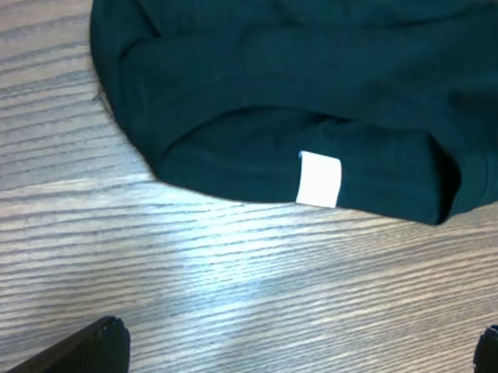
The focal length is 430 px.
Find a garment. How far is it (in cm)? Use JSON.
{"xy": [273, 54], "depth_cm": 26.7}
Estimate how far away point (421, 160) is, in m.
0.29
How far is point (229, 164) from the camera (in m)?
0.25
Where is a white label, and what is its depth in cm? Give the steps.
Location: (320, 185)
Opposite edges: (317, 206), (322, 155)
Apparent size = √((322 − 317)² + (206 − 155)²) = 51 px
Actual size ≈ 3.2 cm
Distance = focal length × actual size / apparent size = 430 × 3.2 / 51 = 27.0 cm
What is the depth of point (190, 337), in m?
0.23
